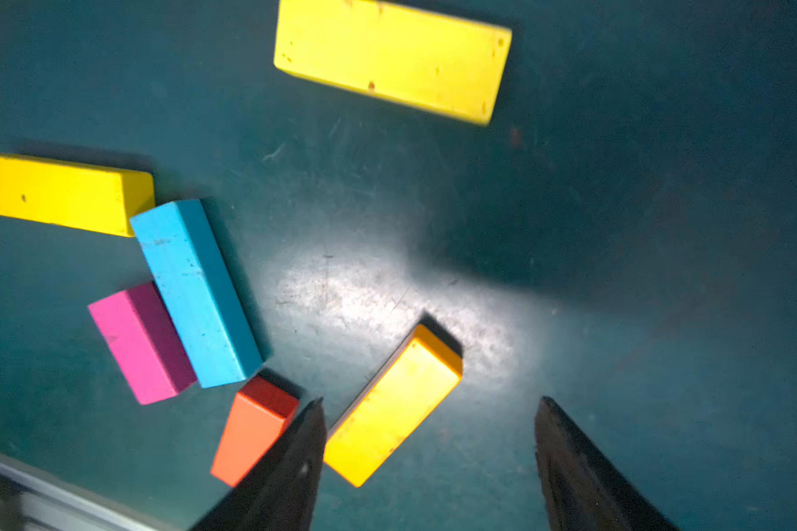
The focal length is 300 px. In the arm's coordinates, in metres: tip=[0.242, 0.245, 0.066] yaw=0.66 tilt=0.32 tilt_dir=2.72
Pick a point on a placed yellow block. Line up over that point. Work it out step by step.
Placed yellow block: pixel (416, 379)
Going straight down, the gripper lands at: (438, 357)
Offset right in the picture ≈ -0.011 m
Offset up in the picture ≈ -0.011 m
Picture right, in the arm's axes = (cos(yaw), sin(yaw)) = (cos(0.66), sin(0.66)) = (0.790, 0.613)
Picture up, in the arm's axes = (-sin(yaw), cos(yaw)) = (-0.613, 0.790)
Move = offset right × picture right + offset up × picture up = -0.011 × (0.790, 0.613) + (-0.011) × (-0.613, 0.790) = (-0.002, -0.015) m
Goal = tip + move = (0.242, 0.245) + (-0.002, -0.015) = (0.240, 0.230) m
Length of the move = √((-0.002)² + (-0.015)²) = 0.015 m
Lined up already (within 0.02 m)? 0.015 < 0.02, so yes
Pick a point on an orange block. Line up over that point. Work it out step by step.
Orange block: pixel (264, 407)
Going straight down, the gripper lands at: (438, 357)
Offset right in the picture ≈ -0.092 m
Offset up in the picture ≈ -0.036 m
Picture right, in the arm's axes = (cos(yaw), sin(yaw)) = (cos(0.66), sin(0.66)) = (0.790, 0.613)
Picture up, in the arm's axes = (-sin(yaw), cos(yaw)) = (-0.613, 0.790)
Move = offset right × picture right + offset up × picture up = -0.092 × (0.790, 0.613) + (-0.036) × (-0.613, 0.790) = (-0.051, -0.085) m
Goal = tip + move = (0.242, 0.245) + (-0.051, -0.085) = (0.191, 0.160) m
Length of the move = √((-0.051)² + (-0.085)²) = 0.099 m
Lined up already (within 0.02 m)? 0.099 ≥ 0.02, so no
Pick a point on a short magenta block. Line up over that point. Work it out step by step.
Short magenta block: pixel (130, 316)
Going straight down, the gripper lands at: (438, 357)
Offset right in the picture ≈ -0.163 m
Offset up in the picture ≈ 0.008 m
Picture right, in the arm's axes = (cos(yaw), sin(yaw)) = (cos(0.66), sin(0.66)) = (0.790, 0.613)
Picture up, in the arm's axes = (-sin(yaw), cos(yaw)) = (-0.613, 0.790)
Move = offset right × picture right + offset up × picture up = -0.163 × (0.790, 0.613) + 0.008 × (-0.613, 0.790) = (-0.134, -0.094) m
Goal = tip + move = (0.242, 0.245) + (-0.134, -0.094) = (0.108, 0.151) m
Length of the move = √((-0.134)² + (-0.094)²) = 0.164 m
Lined up already (within 0.02 m)? 0.164 ≥ 0.02, so no
